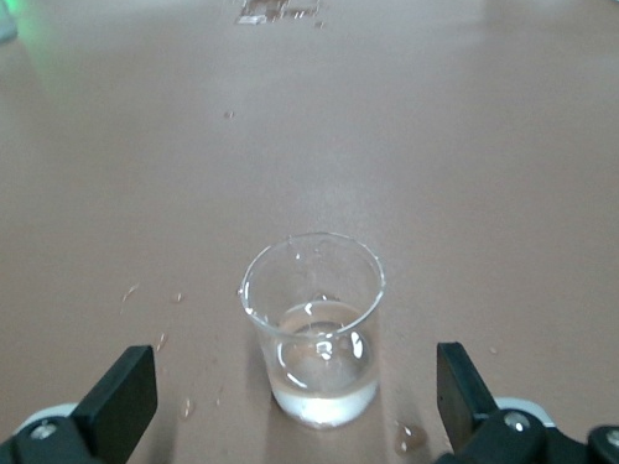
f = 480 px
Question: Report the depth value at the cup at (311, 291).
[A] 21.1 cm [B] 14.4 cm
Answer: A

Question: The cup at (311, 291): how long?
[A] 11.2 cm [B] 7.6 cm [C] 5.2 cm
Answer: B

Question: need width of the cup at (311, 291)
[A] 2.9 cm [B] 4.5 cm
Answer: B

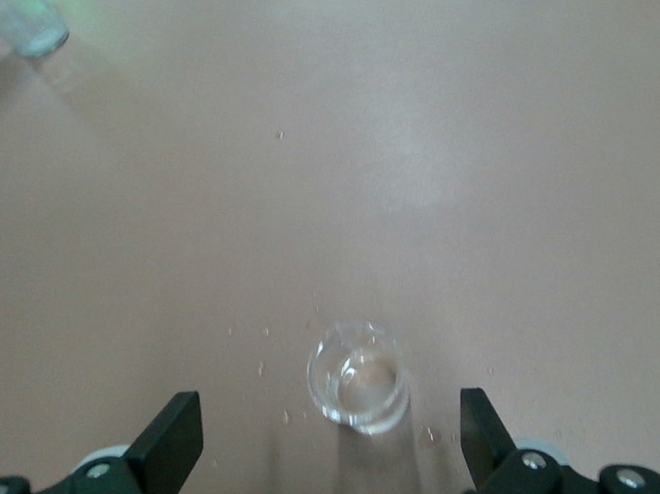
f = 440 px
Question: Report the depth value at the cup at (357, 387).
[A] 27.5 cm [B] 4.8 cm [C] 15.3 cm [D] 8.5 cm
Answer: A

